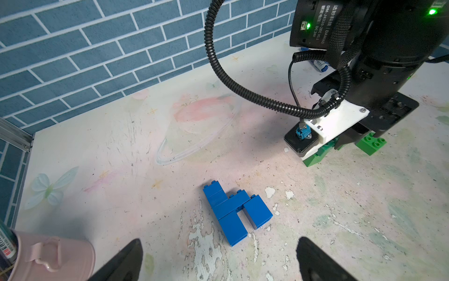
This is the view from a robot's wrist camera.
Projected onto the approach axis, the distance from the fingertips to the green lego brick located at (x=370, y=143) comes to 21.7 centimetres.
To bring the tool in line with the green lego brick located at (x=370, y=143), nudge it right.
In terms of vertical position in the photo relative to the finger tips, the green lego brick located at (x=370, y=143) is further up.
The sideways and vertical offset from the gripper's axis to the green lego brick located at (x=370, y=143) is 29.5 centimetres right and 4.0 centimetres down.
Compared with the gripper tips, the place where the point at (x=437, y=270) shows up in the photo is lower.
